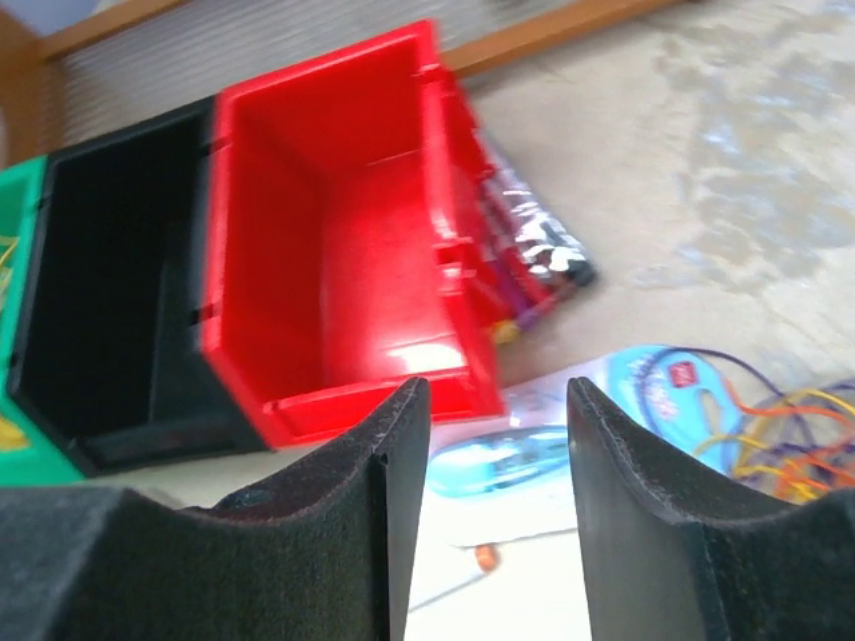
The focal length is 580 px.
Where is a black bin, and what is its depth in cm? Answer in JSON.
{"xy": [116, 387], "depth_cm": 33.0}
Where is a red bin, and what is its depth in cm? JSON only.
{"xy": [345, 310], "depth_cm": 32.7}
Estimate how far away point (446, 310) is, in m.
0.226
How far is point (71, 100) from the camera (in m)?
0.463
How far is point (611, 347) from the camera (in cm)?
29.8
